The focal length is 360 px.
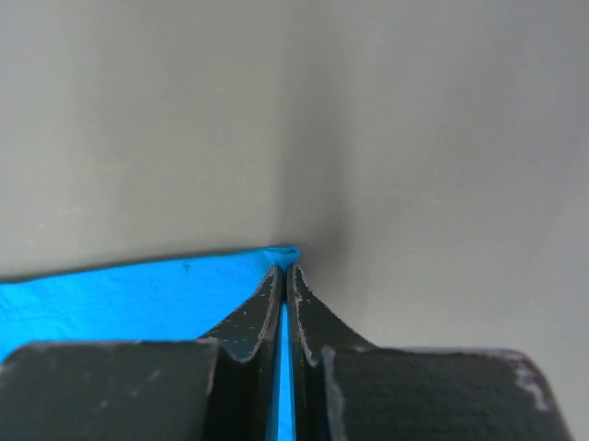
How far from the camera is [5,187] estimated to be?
0.153 meters

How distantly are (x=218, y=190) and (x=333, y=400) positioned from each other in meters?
0.124

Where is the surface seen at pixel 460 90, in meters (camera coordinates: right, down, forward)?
(0.059, -0.047, 0.127)

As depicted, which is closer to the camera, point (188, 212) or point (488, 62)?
point (488, 62)

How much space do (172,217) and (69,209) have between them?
4.6 cm

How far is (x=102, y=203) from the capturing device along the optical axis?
15.2 cm

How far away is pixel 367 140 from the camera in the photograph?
135 millimetres

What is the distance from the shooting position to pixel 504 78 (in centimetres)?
12.5

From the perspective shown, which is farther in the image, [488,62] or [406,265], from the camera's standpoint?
[406,265]

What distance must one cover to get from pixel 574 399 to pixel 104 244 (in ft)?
0.746

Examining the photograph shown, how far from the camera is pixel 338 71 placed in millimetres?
128

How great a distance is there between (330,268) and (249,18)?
10.0cm

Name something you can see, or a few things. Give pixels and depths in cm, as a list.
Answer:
- blue cloth [139, 294]: 16.2 cm

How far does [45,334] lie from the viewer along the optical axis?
169mm

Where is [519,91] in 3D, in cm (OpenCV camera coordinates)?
(7.9, -4.7, 12.6)

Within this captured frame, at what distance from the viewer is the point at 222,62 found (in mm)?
130

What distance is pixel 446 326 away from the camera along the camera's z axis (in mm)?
159
